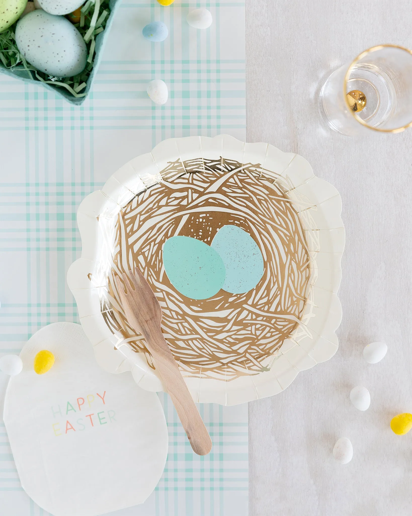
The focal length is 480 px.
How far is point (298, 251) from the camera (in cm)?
39.9
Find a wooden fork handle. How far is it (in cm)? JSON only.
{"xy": [178, 393], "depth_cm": 38.5}
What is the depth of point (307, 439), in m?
0.412
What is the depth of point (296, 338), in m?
0.399
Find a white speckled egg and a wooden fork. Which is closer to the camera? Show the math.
White speckled egg: pixel (51, 44), depth ≈ 34.9 cm
Wooden fork: pixel (161, 354), depth ≈ 39.0 cm
Compare the depths: 34.9 < 39.0
Closer: white speckled egg
